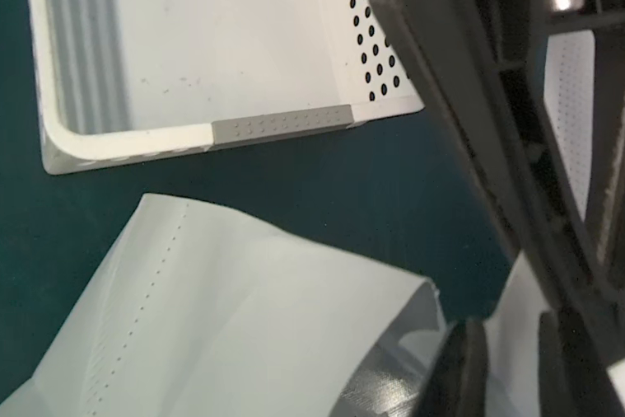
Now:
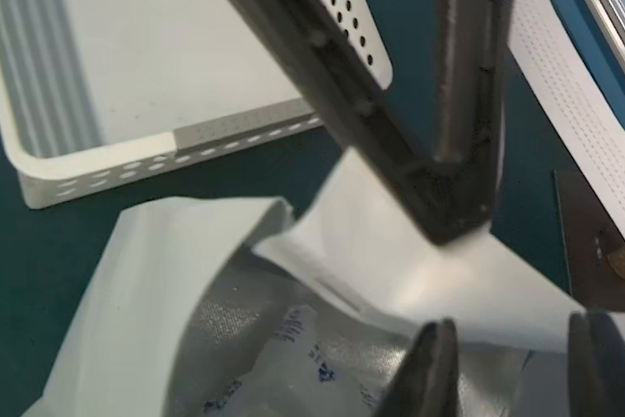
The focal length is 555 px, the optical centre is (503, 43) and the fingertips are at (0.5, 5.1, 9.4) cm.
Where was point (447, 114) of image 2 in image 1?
[609, 222]
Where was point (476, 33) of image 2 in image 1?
out of view
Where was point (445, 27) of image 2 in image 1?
[617, 126]
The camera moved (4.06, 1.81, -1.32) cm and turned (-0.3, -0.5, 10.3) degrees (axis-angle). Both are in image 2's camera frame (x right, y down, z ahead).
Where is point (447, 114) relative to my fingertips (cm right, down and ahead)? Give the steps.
Match in image 1: (609, 222)
Lens distortion: small
Corrected for the turn = (609, 222) rotated by (0.3, 0.5, -10.3) degrees = (644, 197)
Disparity in x = 644 - 447 = 197 px
Pixels from centre = 644 - 503 = 141 px
Depth = (focal length × move right - pixels from centre × move ahead) / disparity = (555 × 4.06 - 141 × (-1.32)) / 197 = (2253.3 - (-186.12)) / 197 = 2439.42 / 197 = 12.4 cm
Right of the camera = (x - centre x) × depth / focal length = (447 - 503) × 12.4 / 555 = -1.3 cm
Down from the camera = (y - centre y) × depth / focal length = (114 - 43) × 12.4 / 555 = 1.6 cm
Offset = (right, down, depth) - fingertips = (-1.3, 1.6, 12.4) - (0.5, 5.1, 9.4) = (-1.8, -3.5, 3.0) cm
Between the fingers? no
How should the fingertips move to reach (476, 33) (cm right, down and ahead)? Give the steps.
Match in image 1: out of view, so can't triangulate
Estimated depth ≈ 11.6 cm
Right of the camera = (x - centre x) × depth / focal length = (476 - 503) × 11.6 / 555 = -0.6 cm
Down from the camera = (y - centre y) × depth / focal length = (33 - 43) × 11.6 / 555 = -0.2 cm
Offset = (right, down, depth) - fingertips = (-0.6, -0.2, 11.6) - (0.5, 5.1, 9.4) = (-1.1, -5.3, 2.2) cm
Between the fingers? no
